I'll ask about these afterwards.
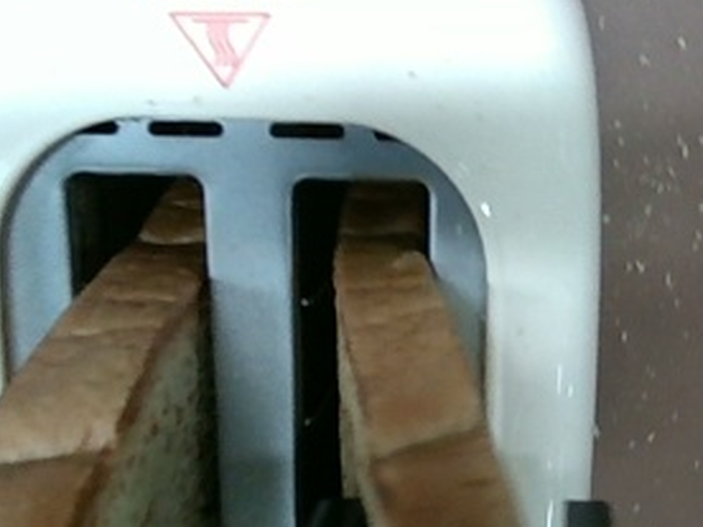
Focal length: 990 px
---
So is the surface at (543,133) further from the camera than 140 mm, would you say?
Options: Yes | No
Yes
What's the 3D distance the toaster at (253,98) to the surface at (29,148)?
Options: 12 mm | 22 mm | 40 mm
40 mm
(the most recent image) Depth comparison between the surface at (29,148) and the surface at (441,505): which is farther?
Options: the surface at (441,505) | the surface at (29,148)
the surface at (29,148)
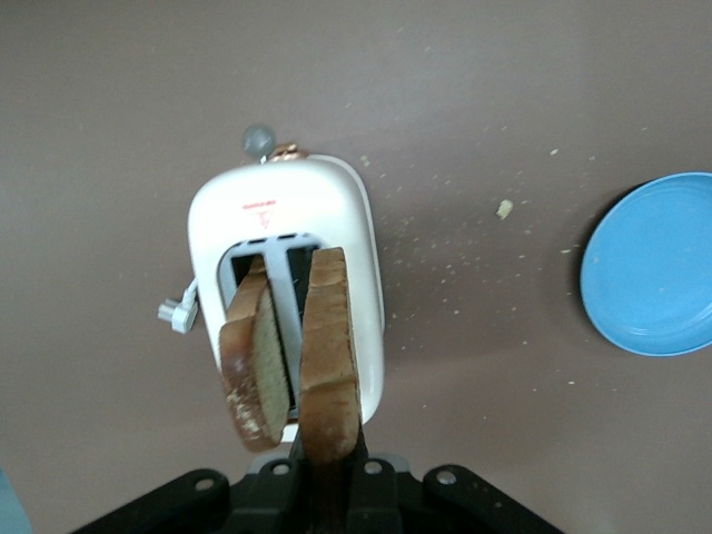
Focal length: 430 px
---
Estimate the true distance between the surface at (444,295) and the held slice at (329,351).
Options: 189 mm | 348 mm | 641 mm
348 mm
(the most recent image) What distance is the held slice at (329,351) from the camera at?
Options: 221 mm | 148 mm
148 mm
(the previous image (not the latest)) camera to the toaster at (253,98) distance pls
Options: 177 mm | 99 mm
177 mm
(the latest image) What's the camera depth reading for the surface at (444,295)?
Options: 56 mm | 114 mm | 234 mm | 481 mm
481 mm
